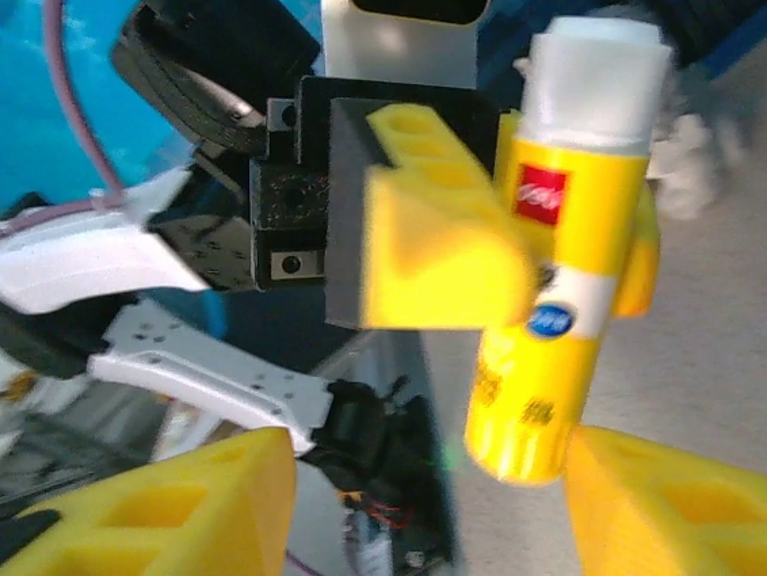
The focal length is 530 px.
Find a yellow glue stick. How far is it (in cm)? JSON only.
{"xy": [576, 159], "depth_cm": 8.9}
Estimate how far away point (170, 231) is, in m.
0.281
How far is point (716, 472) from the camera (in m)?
0.071
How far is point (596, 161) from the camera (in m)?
0.089
